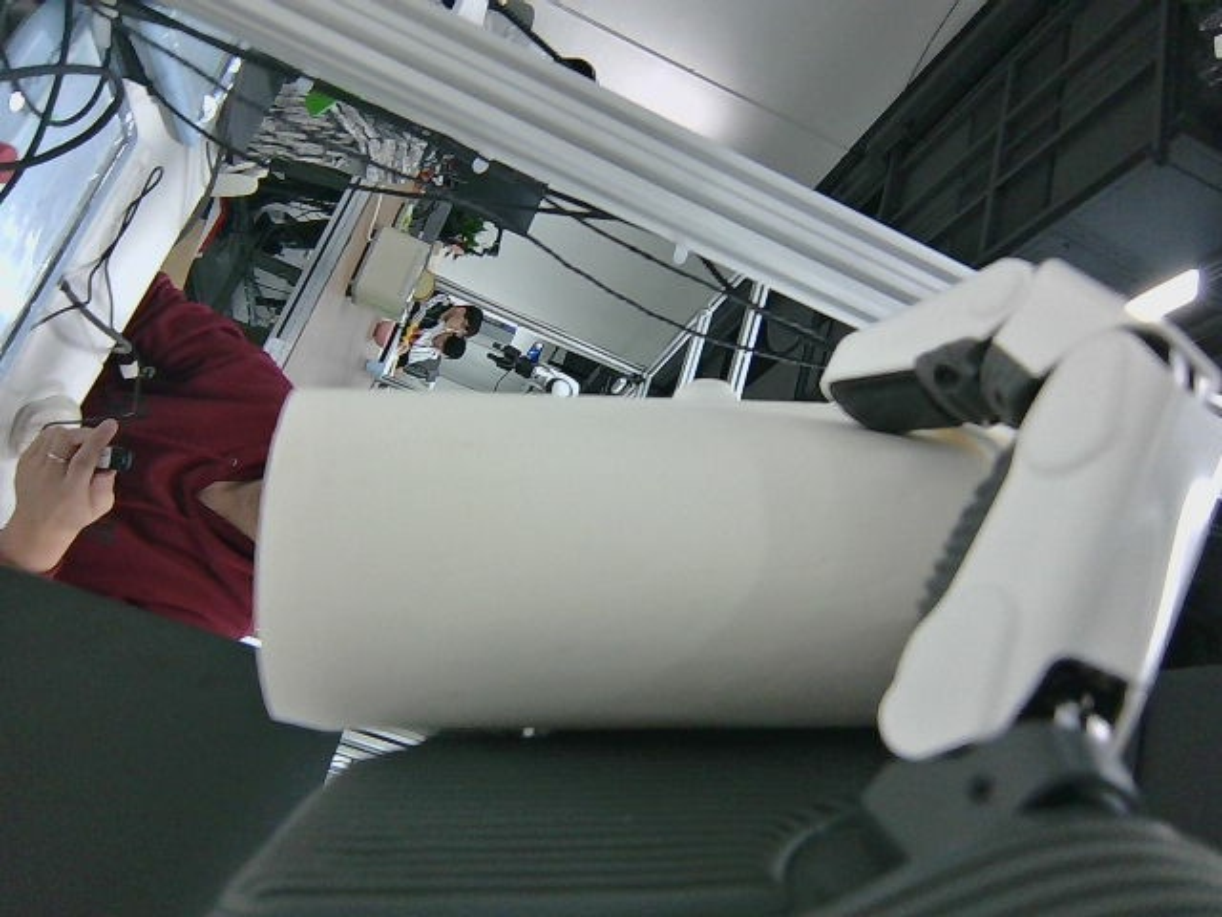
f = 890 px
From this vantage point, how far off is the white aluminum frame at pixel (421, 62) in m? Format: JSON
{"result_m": 0.492}
